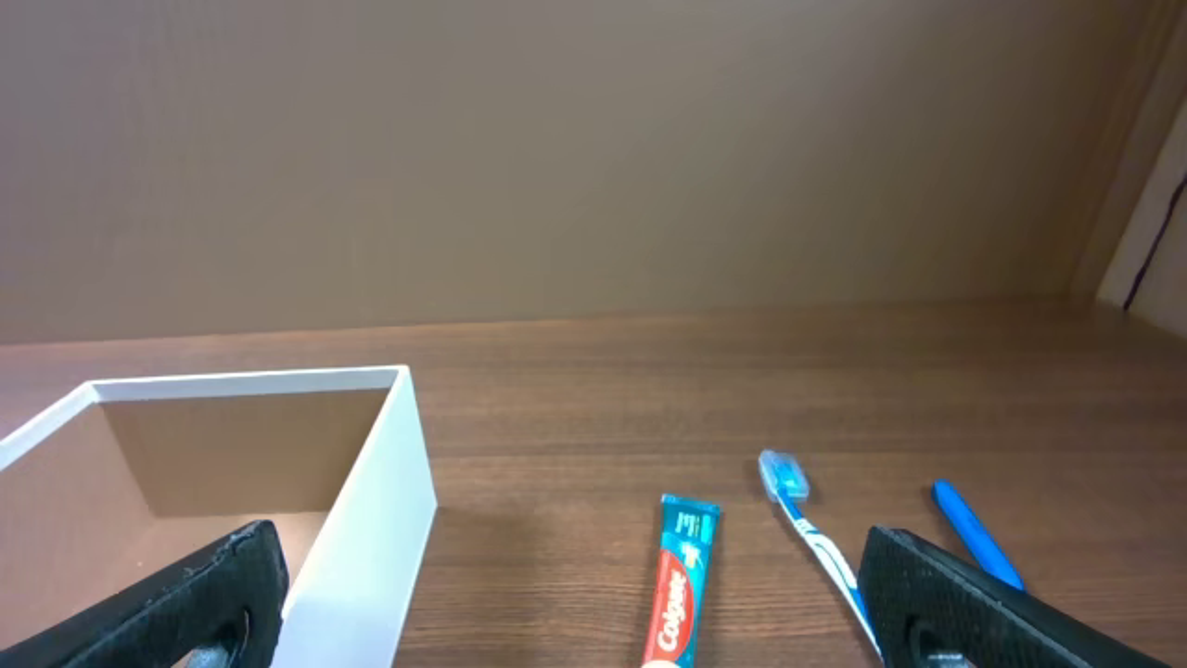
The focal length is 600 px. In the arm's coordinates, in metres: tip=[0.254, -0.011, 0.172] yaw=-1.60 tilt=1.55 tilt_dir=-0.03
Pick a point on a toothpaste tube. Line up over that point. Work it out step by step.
Toothpaste tube: at (690, 516)
Where the gripper would land: below the picture
Offset right in the picture ≈ 0.051 m
Offset up in the picture ≈ 0.198 m
Picture right, in the arm's axes = (cos(yaw), sin(yaw)) = (cos(-1.60), sin(-1.60)) = (-0.029, -1.000)
Picture up, in the arm's axes = (-sin(yaw), cos(yaw)) = (1.000, -0.029)
Move = offset right * picture right + offset up * picture up = 0.051 * (-0.029, -1.000) + 0.198 * (1.000, -0.029) = (0.197, -0.057) m
Target = tip + move = (0.254, -0.011) + (0.197, -0.057) = (0.451, -0.068) m
Distance to move = sqrt(0.197^2 + (-0.057)^2) = 0.205 m
Lined up already (within 0.02 m)? 0.205 >= 0.02, so no
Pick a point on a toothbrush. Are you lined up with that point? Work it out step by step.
Toothbrush: at (785, 481)
Where the gripper would land: below the picture
Offset right in the picture ≈ 0.114 m
Offset up in the picture ≈ 0.225 m
Picture right, in the arm's axes = (cos(yaw), sin(yaw)) = (cos(-1.60), sin(-1.60)) = (-0.029, -1.000)
Picture up, in the arm's axes = (-sin(yaw), cos(yaw)) = (1.000, -0.029)
Move = offset right * picture right + offset up * picture up = 0.114 * (-0.029, -1.000) + 0.225 * (1.000, -0.029) = (0.222, -0.121) m
Target = tip + move = (0.254, -0.011) + (0.222, -0.121) = (0.476, -0.132) m
Distance to move = sqrt(0.222^2 + (-0.121)^2) = 0.253 m
Lined up (within 0.02 m)? 0.253 >= 0.02, so no
